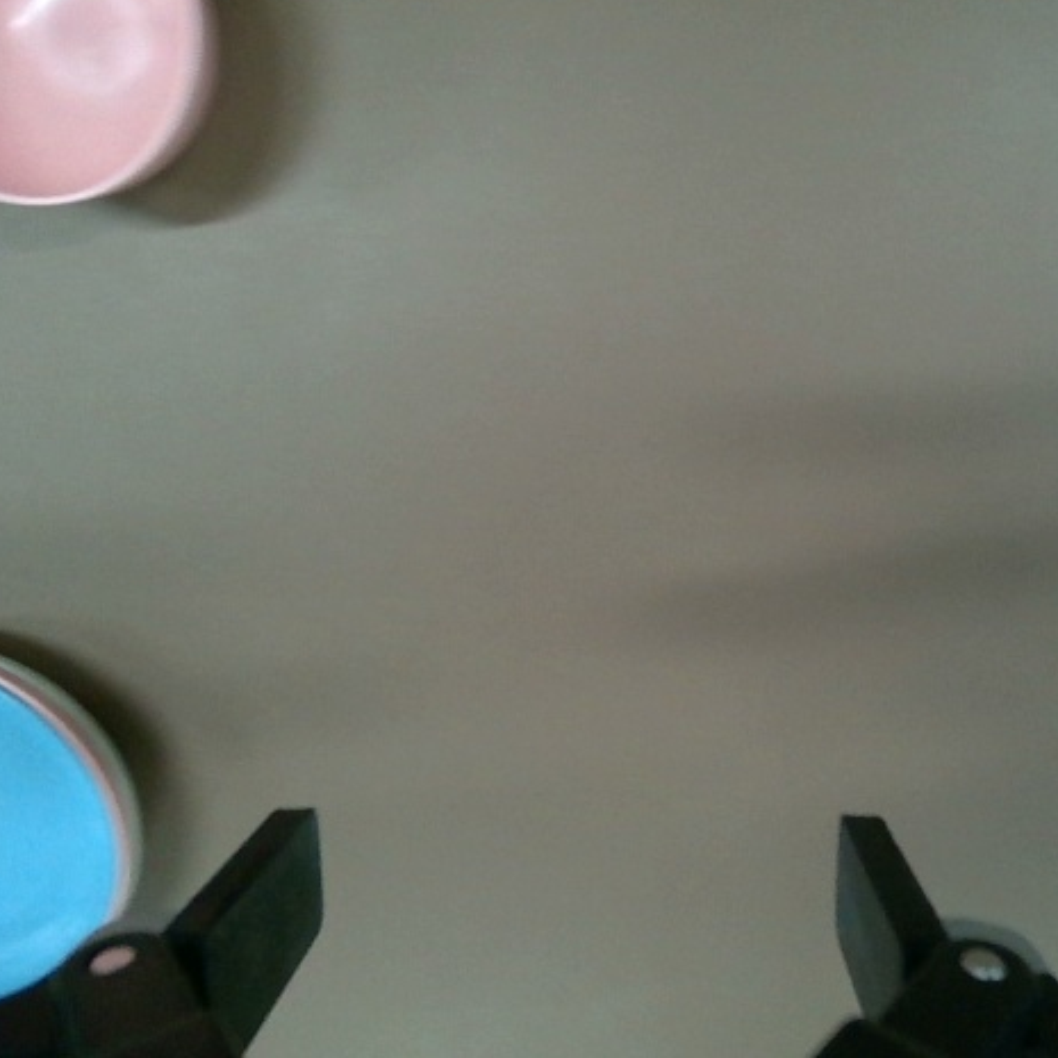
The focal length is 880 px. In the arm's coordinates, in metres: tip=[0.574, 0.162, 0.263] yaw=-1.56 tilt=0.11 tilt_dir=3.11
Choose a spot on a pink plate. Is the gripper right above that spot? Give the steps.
Pink plate: at (60, 78)
Where the gripper would land: (618, 518)
Offset right in the image: about -0.227 m
Offset up in the image: about 0.195 m
Image right, in the arm's axes = (cos(yaw), sin(yaw)) = (cos(-1.56), sin(-1.56)) = (0.011, -1.000)
Image up, in the arm's axes = (-sin(yaw), cos(yaw)) = (1.000, 0.011)
Move = offset right * image right + offset up * image up = -0.227 * (0.011, -1.000) + 0.195 * (1.000, 0.011) = (0.193, 0.229) m
Target = tip + move = (0.574, 0.162) + (0.193, 0.229) = (0.767, 0.391) m
Length of the move = sqrt(0.193^2 + 0.229^2) = 0.299 m
Lined up (within 0.02 m)? 0.299 >= 0.02, so no
